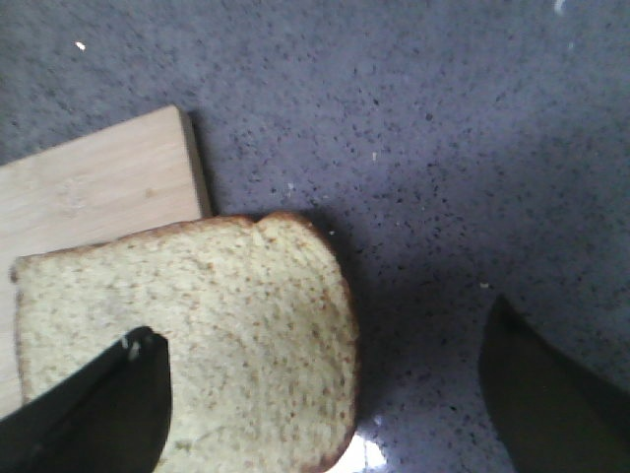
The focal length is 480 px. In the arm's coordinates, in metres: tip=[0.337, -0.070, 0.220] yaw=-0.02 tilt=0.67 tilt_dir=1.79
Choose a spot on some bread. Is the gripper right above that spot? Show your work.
Bread: at (248, 298)
Where the gripper would land: (361, 361)
Gap right in the image: about -0.045 m
Gap up in the image: about 0.026 m
Image right, in the arm's axes = (cos(yaw), sin(yaw)) = (cos(-0.02), sin(-0.02)) = (1.000, -0.020)
Image up, in the arm's axes = (-sin(yaw), cos(yaw)) = (0.020, 1.000)
Move = gap right * image right + gap up * image up = -0.045 * (1.000, -0.020) + 0.026 * (0.020, 1.000) = (-0.044, 0.027) m
New position = tip + move = (0.337, -0.070) + (-0.044, 0.027) = (0.293, -0.043) m
Distance to move = sqrt((-0.044)^2 + 0.027^2) = 0.052 m
Lined up (within 0.02 m)? 0.052 >= 0.02, so no
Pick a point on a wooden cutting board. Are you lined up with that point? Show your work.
Wooden cutting board: at (130, 177)
Where the gripper would land: (361, 361)
Gap right in the image: about -0.110 m
Gap up in the image: about 0.090 m
Image right, in the arm's axes = (cos(yaw), sin(yaw)) = (cos(-0.02), sin(-0.02)) = (1.000, -0.020)
Image up, in the arm's axes = (-sin(yaw), cos(yaw)) = (0.020, 1.000)
Move = gap right * image right + gap up * image up = -0.110 * (1.000, -0.020) + 0.090 * (0.020, 1.000) = (-0.108, 0.092) m
New position = tip + move = (0.337, -0.070) + (-0.108, 0.092) = (0.229, 0.022) m
Distance to move = sqrt((-0.108)^2 + 0.092^2) = 0.142 m
Lined up (within 0.02 m)? 0.142 >= 0.02, so no
